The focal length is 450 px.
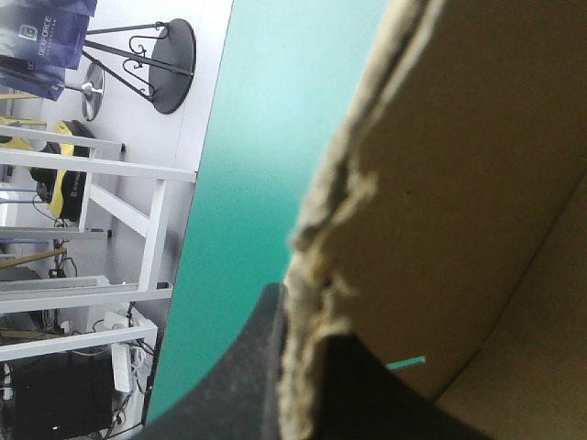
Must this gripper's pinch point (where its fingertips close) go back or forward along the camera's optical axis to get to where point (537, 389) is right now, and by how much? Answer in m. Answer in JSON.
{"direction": "forward", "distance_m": 0.120}

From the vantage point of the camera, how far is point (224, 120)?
524 mm

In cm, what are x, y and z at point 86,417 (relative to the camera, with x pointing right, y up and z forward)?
(-88.9, -96.1, 200.0)

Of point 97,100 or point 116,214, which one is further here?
point 97,100

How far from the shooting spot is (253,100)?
0.482 m

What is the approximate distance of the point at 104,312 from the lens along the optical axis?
2.346m

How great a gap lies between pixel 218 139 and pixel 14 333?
273.0 cm

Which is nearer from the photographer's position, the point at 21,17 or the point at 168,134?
the point at 21,17

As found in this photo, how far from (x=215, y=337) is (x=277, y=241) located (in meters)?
0.151

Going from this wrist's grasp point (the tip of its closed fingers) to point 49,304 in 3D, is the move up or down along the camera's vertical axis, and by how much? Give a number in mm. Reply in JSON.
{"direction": "down", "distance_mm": 385}

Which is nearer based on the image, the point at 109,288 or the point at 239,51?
the point at 239,51

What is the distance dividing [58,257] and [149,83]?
1.722m

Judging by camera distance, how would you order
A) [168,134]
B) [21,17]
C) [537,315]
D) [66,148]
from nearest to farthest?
[537,315] < [21,17] < [168,134] < [66,148]

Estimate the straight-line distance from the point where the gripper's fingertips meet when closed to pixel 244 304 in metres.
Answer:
0.361

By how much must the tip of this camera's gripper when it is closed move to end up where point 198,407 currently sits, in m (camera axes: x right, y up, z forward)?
(-0.015, 0.001, -0.054)

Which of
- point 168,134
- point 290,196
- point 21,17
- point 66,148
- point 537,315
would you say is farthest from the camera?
point 66,148

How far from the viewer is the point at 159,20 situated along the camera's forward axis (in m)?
2.522

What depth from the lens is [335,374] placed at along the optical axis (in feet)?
0.247

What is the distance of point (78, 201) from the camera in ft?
9.790

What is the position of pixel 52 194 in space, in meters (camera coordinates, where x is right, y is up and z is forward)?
(-1.639, 0.019, 3.157)

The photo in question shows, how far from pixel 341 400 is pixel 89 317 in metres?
2.667

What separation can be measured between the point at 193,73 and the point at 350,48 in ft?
6.447

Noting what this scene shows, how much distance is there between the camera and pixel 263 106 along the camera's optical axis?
0.466 meters

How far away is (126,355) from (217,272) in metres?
1.782

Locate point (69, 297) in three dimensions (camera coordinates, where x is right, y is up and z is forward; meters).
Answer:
(-0.880, -0.398, 1.821)

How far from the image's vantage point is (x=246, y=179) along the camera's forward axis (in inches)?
18.95

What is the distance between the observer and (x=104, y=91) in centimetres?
310.9
